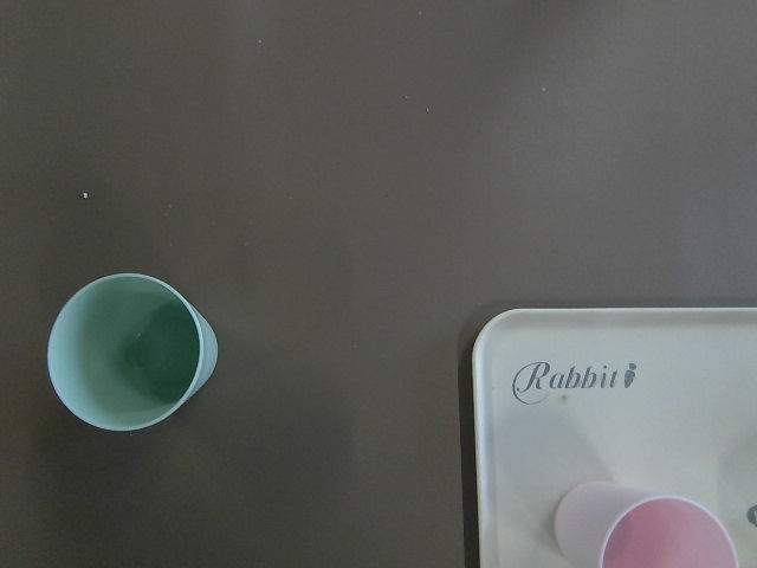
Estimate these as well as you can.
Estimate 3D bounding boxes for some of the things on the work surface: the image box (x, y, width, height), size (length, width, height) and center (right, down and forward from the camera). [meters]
1. light green cup: [47, 273, 171, 158]; [0.075, 0.074, 0.078]; [-0.132, 0.040, 0.317] m

